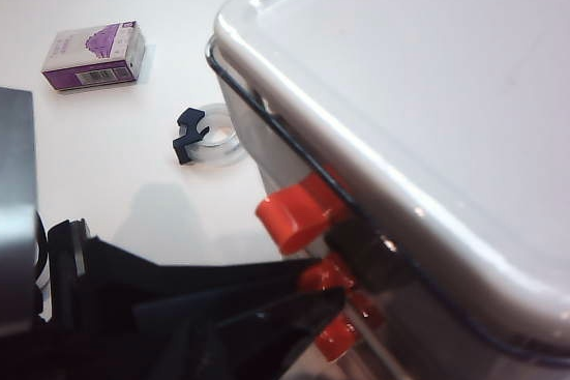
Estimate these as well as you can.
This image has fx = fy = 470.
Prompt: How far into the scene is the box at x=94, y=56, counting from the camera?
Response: approx. 15.2 inches

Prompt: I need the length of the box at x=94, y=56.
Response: approx. 3.3 inches

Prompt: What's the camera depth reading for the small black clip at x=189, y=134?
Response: approx. 12.6 inches

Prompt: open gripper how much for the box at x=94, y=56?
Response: approx. 2.1 inches

